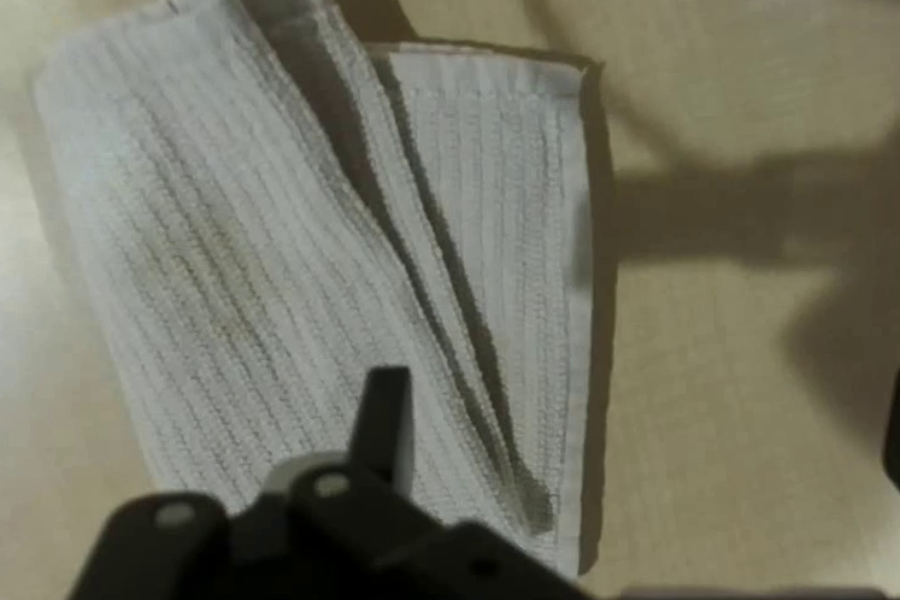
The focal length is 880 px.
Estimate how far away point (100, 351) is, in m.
0.267
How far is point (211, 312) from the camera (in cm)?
25.0
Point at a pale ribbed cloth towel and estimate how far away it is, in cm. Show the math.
Pixel: (322, 186)
Endpoints: (83, 274), (576, 274)
Apparent size = 576 - 83 = 493 px
Physical size ~ 13.9 cm
Distance = focal length * physical size / apparent size = 880 * 13.9 / 493 = 24.8 cm
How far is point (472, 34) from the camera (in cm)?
26.5
